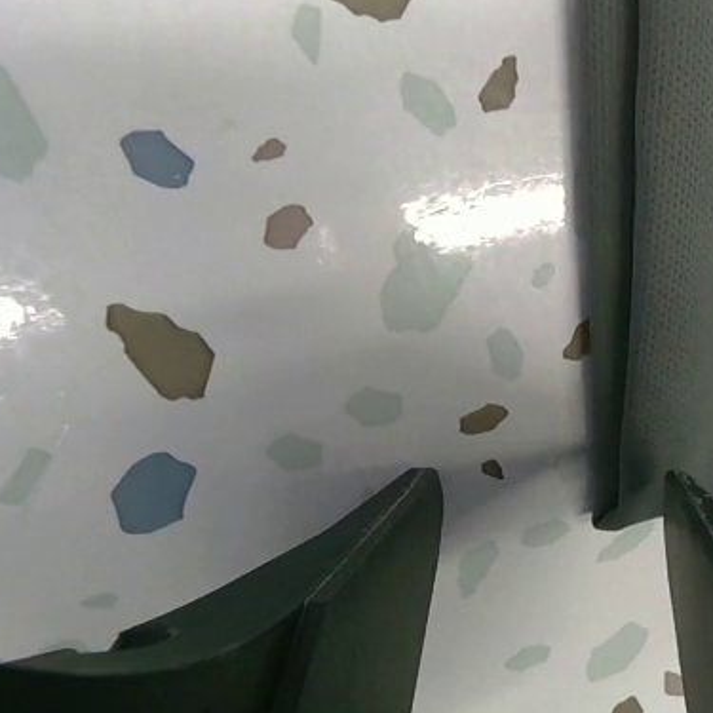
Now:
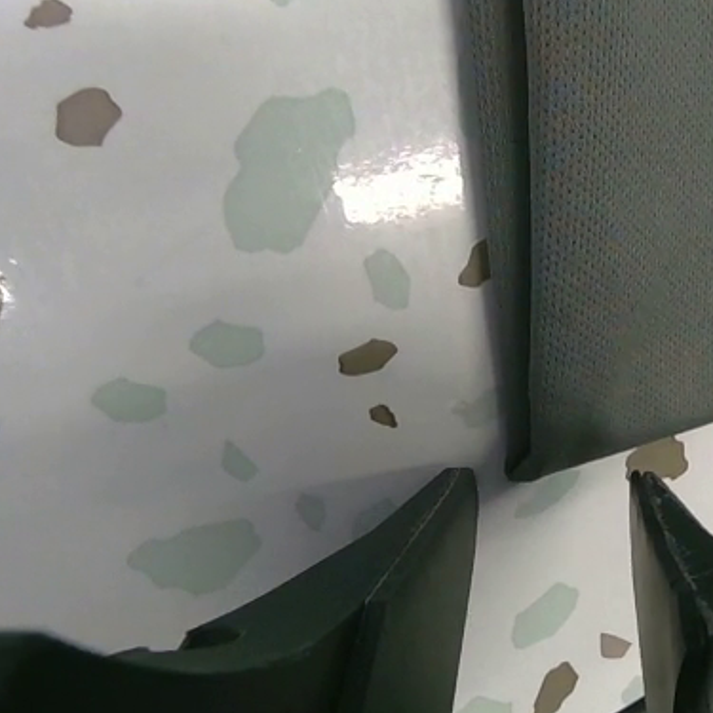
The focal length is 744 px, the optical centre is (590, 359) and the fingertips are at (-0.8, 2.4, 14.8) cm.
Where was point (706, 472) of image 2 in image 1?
out of view
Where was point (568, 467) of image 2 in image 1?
[647, 518]
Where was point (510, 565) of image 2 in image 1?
[589, 605]
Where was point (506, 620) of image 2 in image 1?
[583, 655]
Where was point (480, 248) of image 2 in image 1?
[583, 326]
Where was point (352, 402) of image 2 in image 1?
[468, 457]
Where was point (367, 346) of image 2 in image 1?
[484, 410]
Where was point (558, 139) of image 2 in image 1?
[659, 244]
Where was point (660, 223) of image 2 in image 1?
out of view
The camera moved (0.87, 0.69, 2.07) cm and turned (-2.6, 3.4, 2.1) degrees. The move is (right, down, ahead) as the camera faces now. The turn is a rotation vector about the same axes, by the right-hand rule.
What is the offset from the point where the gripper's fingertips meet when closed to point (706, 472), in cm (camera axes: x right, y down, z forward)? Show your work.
In image 1: out of view, so can't triangulate
Depth by eye ≈ 19.2 cm
Right of the camera = (x - centre x) · depth / focal length = (706 - 590) · 19.2 / 744 = 3.0 cm
Down from the camera = (y - centre y) · depth / focal length = (472 - 359) · 19.2 / 744 = 2.9 cm
Offset = (right, down, depth) - fingertips = (3.0, 2.9, 19.2) - (-0.8, 2.4, 14.8) = (3.8, 0.5, 4.4) cm
Between the fingers? no
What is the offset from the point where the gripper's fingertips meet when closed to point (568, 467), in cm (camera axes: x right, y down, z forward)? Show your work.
In image 1: (647, 518)
Lens distortion: small
Corrected for the turn = (647, 518) rotated by (2.6, -3.4, -2.1) degrees = (608, 481)
Parallax in x = 608 - 568 = 40 px
Pixels from centre = 608 - 590 = 18 px
Depth = (focal length · move right - pixels from centre · move ahead) / parallax = (744 · 0.87 - 18 · 2.07) / 40 = (647.28 - 37.26) / 40 = 610.02 / 40 = 15.3 cm
Right of the camera = (x - centre x) · depth / focal length = (568 - 590) · 15.3 / 744 = -0.5 cm
Down from the camera = (y - centre y) · depth / focal length = (467 - 359) · 15.3 / 744 = 2.2 cm
Offset = (right, down, depth) - fingertips = (-0.5, 2.2, 15.3) - (-0.8, 2.4, 14.8) = (0.3, -0.2, 0.5) cm
Between the fingers? yes
